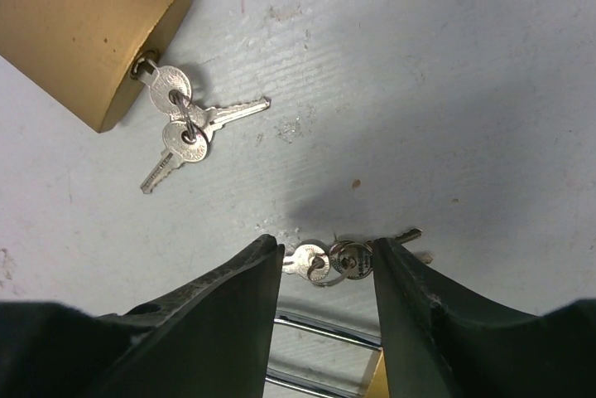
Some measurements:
Should I advise someone starting from the brass padlock located at (73, 41) to search to the left in the image for the thin key located at (222, 115)?
No
After rotating the image 180 degrees, is the brass padlock located at (73, 41) on the right or left of the thin key located at (222, 115)?
Right
